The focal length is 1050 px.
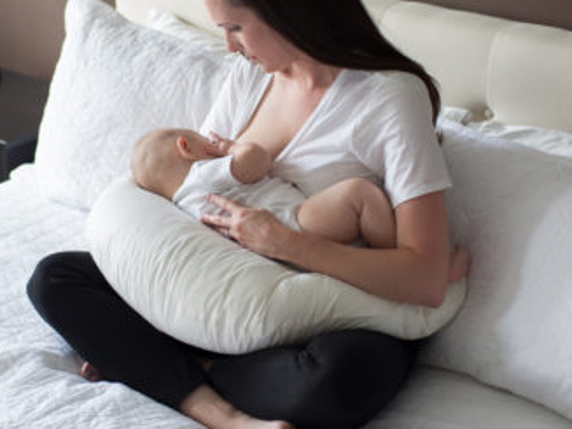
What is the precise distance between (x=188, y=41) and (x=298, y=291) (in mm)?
826

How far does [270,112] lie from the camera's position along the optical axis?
1.70 meters

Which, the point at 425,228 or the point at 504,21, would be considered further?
the point at 504,21

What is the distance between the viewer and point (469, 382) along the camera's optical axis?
154cm

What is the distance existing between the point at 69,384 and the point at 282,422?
31cm

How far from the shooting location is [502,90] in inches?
74.5

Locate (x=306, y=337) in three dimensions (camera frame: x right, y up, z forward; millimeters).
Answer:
(28, -167, 1448)

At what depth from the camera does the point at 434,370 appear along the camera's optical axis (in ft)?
5.20

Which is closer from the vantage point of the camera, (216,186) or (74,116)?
(216,186)

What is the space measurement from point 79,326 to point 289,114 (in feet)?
1.52

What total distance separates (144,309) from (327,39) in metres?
0.47

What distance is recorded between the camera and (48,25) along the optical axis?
283 cm

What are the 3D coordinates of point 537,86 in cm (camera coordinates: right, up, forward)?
(44, 22, 185)

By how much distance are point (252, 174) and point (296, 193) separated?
0.07 m

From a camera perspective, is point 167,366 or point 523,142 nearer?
point 167,366

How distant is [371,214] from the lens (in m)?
1.50

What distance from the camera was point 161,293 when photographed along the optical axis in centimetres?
148

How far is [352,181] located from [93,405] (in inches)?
18.8

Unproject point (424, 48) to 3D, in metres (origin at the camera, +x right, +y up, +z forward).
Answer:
(0.26, 0.31, 1.98)

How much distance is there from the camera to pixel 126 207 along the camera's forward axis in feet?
5.23

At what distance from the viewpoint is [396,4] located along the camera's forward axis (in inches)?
80.9
